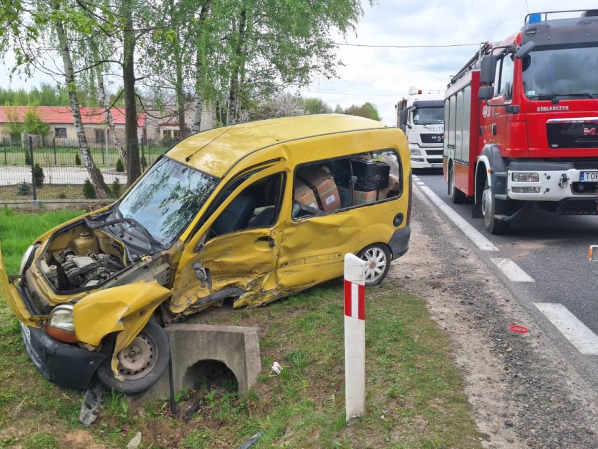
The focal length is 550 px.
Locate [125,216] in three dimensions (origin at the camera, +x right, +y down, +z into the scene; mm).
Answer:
(-1835, -88, 5844)

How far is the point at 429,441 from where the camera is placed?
3250mm

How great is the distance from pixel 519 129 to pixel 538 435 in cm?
576

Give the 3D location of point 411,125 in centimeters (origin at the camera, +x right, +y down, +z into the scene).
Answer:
(430, -378, 2116)

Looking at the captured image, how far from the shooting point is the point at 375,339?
15.7 ft

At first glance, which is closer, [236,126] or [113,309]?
[113,309]

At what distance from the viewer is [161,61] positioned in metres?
12.8

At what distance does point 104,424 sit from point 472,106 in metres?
9.02

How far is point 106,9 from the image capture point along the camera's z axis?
9031 mm

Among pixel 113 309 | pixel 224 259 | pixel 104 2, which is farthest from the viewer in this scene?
pixel 104 2

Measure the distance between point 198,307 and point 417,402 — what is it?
7.96ft

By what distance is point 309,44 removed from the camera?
15344mm

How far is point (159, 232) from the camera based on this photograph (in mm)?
5254

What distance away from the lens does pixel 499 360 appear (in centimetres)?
429

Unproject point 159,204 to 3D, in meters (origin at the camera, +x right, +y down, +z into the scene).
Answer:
(-1.42, -0.21, 5.65)

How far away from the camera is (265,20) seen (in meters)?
13.4

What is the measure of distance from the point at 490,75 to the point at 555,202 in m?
2.17

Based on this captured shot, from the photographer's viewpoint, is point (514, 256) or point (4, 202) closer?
point (514, 256)

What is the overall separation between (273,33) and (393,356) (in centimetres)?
1117

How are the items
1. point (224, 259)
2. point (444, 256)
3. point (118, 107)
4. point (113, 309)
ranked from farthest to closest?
point (118, 107)
point (444, 256)
point (224, 259)
point (113, 309)

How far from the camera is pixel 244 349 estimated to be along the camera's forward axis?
490 cm

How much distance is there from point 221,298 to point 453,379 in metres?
2.44

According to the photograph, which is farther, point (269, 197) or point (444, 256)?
point (444, 256)
